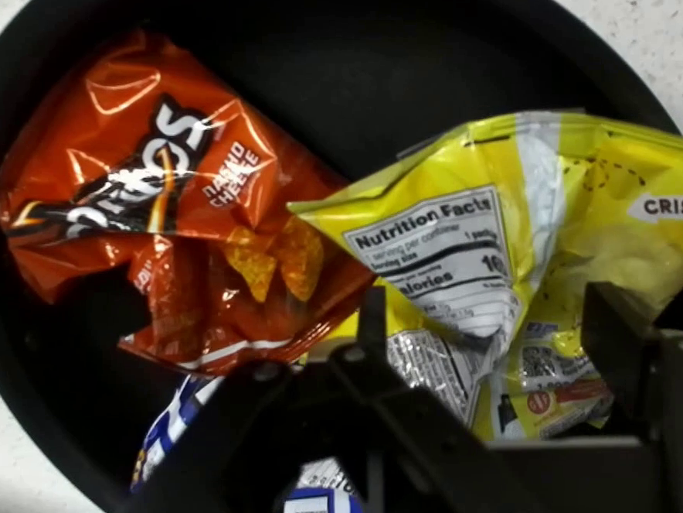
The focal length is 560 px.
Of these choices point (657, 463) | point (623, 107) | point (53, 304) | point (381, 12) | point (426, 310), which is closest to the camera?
point (657, 463)

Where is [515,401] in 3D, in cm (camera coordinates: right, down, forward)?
(5.4, 4.5, 17.3)

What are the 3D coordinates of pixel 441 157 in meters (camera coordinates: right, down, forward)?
(0.026, -0.026, 0.146)

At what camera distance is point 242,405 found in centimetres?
10.6

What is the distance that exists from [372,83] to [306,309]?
88 mm

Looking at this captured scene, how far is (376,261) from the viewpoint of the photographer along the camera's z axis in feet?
0.54

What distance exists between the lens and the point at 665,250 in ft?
0.49

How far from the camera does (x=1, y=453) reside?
0.37 meters

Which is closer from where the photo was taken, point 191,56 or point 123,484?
point 191,56

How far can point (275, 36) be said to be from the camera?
210 millimetres

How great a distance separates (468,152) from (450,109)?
0.07 metres

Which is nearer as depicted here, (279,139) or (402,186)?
(402,186)

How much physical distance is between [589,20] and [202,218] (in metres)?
0.15

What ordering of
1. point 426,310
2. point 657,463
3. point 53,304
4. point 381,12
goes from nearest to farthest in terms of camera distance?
point 657,463 → point 426,310 → point 381,12 → point 53,304

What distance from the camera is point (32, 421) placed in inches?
10.10

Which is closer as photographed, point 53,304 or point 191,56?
point 191,56

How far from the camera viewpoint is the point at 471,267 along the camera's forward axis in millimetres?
157

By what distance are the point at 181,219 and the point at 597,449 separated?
15.8 centimetres

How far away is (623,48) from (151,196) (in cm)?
17.3

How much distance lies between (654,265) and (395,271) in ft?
0.24

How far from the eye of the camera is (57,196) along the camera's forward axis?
0.21 meters

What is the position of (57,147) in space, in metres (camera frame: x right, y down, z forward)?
(-0.101, -0.039, 0.209)

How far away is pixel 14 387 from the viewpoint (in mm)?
251
